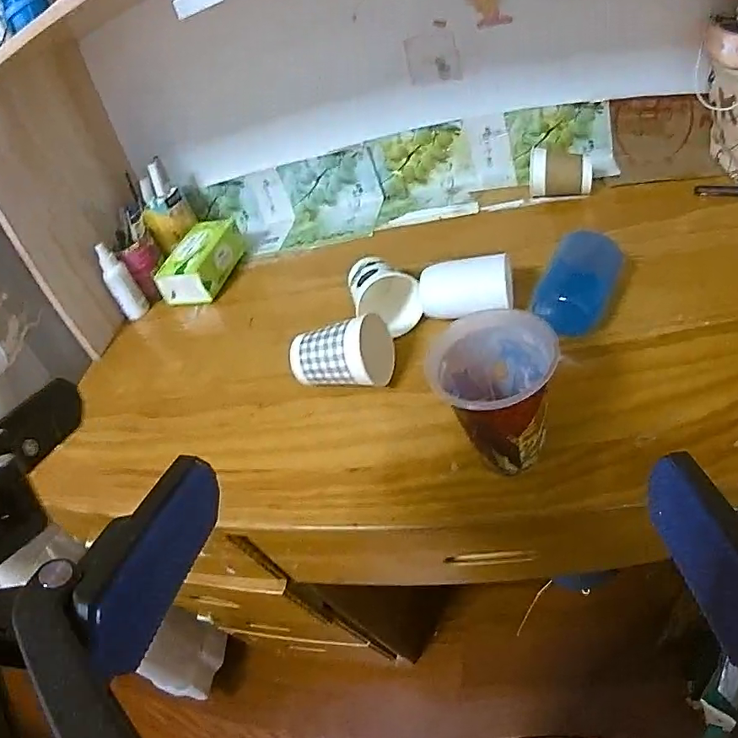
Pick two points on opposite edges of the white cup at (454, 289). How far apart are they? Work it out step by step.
Physical size ≈ 9.2 cm
Edge pixels: (419, 295), (511, 280)
Size in the image = sqrt((511 - 419)^2 + (295 - 280)^2) = 93 px
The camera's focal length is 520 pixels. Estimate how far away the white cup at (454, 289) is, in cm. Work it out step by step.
Distance from the camera = focal length * physical size / size in the image = 520 * 9.2 / 93 = 51.4 cm
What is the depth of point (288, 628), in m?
0.679
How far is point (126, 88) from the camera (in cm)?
67.8
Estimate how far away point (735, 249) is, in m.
0.520
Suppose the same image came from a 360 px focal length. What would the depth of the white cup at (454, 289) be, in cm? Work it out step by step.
Distance from the camera = focal length * physical size / size in the image = 360 * 9.2 / 93 = 35.6 cm
